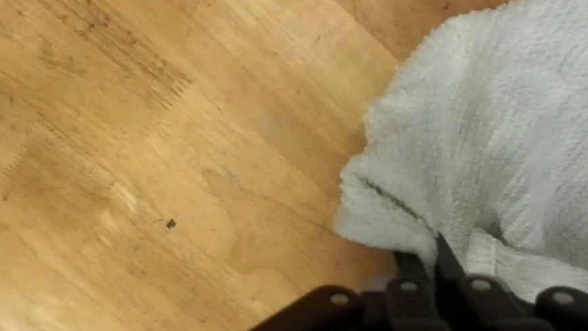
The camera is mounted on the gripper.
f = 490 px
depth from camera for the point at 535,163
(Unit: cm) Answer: 19
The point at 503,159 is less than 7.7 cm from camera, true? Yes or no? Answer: no
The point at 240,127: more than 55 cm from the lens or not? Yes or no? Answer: no
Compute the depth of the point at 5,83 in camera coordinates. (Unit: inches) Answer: 11
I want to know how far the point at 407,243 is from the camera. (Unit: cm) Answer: 15
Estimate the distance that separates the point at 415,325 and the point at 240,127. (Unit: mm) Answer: 186
